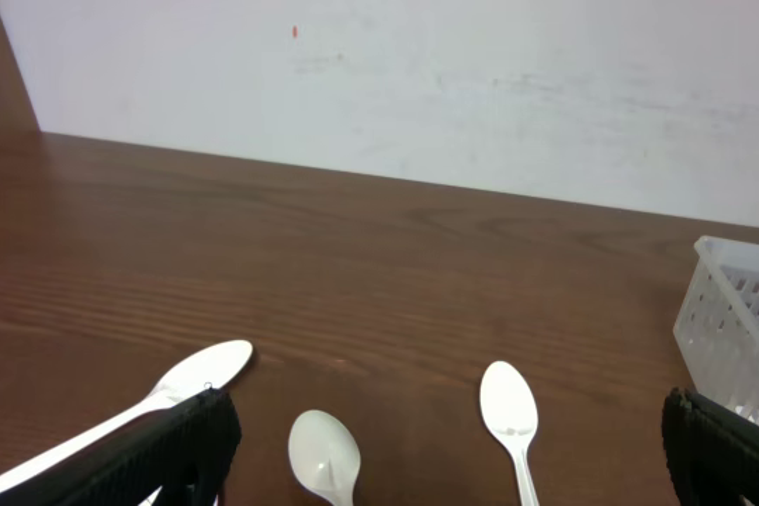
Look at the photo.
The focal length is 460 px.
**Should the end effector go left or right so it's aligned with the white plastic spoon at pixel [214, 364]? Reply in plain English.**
My answer: left.

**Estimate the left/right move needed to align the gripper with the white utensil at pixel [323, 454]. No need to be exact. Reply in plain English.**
Maybe 7 cm left.

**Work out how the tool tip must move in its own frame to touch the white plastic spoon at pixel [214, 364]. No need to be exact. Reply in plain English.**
The hand-frame displacement from the fingertips to the white plastic spoon at pixel [214, 364] is 15 cm left, 12 cm down and 16 cm forward.

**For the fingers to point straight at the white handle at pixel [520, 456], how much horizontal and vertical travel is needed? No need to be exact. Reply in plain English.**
5 cm right and 16 cm down, then it's aligned.

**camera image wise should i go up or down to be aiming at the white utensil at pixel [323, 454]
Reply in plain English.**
Go down.

